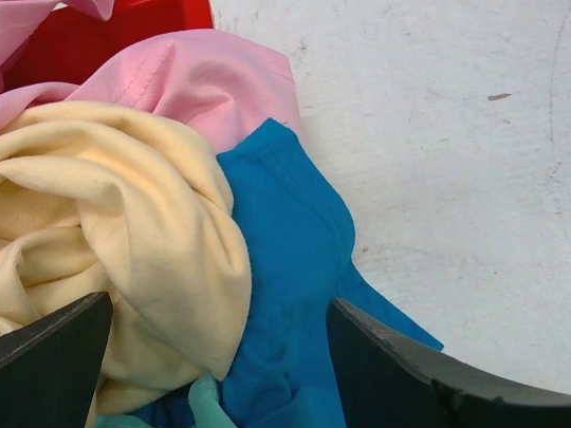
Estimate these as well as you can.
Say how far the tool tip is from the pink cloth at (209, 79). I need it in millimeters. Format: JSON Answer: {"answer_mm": 97}
